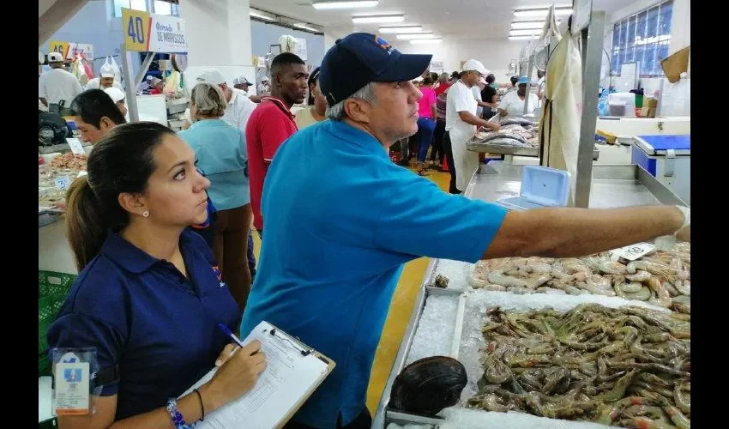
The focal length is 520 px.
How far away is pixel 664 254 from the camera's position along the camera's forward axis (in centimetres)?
285

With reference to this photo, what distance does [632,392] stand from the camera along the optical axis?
1.73 meters

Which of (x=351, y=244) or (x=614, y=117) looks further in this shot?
(x=614, y=117)

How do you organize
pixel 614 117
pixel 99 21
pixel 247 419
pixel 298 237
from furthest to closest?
pixel 99 21
pixel 614 117
pixel 298 237
pixel 247 419

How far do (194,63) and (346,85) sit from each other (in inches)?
458

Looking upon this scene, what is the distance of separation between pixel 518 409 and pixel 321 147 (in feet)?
3.41

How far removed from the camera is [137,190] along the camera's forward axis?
137 centimetres

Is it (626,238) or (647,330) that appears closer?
(626,238)

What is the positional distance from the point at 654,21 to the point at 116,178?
1688cm

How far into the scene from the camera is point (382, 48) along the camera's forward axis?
1.49m

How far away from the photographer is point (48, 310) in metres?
2.36

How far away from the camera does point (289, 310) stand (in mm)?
1496

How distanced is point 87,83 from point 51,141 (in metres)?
5.64

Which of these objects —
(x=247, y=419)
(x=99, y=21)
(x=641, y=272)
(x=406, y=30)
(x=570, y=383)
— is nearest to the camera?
(x=247, y=419)

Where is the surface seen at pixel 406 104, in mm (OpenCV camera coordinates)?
(124, -330, 1545)

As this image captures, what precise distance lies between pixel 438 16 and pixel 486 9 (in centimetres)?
248

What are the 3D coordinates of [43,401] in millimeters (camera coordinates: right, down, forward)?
(-1278, 746, 2055)

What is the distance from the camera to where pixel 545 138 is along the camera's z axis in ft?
12.0

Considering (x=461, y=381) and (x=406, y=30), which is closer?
(x=461, y=381)

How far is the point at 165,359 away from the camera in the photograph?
4.25ft

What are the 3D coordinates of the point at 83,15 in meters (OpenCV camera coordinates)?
(-10.32, -7.30, 18.97)

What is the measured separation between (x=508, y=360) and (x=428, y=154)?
11.9 meters

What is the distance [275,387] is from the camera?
1242 millimetres
